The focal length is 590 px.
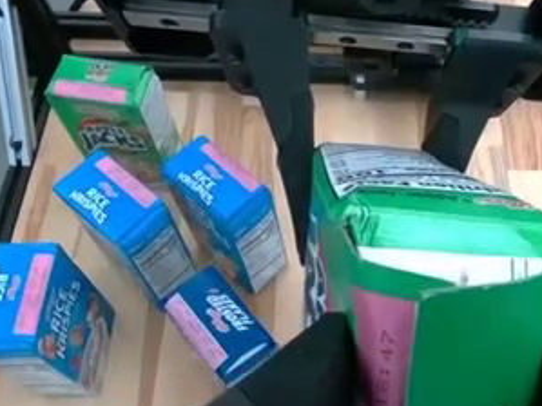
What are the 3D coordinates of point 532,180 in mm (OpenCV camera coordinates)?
(256, -23, 545)

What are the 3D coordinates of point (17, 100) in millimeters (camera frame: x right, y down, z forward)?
(-228, -92, 593)

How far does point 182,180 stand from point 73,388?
174 millimetres

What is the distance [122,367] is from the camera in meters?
0.487

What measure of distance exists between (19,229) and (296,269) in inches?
9.79

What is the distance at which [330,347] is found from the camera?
0.281 feet

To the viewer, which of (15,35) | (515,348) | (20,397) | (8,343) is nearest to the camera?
(515,348)

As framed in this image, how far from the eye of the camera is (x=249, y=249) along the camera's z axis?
444 mm

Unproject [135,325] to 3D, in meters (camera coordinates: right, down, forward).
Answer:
(-0.109, 0.101, 0.505)

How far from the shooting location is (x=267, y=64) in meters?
0.188

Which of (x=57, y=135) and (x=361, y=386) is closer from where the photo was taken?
(x=361, y=386)

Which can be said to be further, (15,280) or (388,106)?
(388,106)

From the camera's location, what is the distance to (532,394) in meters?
0.083

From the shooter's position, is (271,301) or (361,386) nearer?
(361,386)

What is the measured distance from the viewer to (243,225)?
1.378 feet

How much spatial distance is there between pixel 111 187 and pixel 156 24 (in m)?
0.235

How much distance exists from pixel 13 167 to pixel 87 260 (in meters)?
0.130

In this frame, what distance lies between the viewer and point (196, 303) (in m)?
0.372

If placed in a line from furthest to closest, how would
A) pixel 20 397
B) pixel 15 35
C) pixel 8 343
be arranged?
1. pixel 15 35
2. pixel 20 397
3. pixel 8 343

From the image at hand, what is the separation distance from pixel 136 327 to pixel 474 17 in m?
0.392

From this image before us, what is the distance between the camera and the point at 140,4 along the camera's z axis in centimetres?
19.8

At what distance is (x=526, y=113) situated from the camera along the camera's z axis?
0.587 metres

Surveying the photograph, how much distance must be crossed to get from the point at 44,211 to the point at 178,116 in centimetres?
15.2
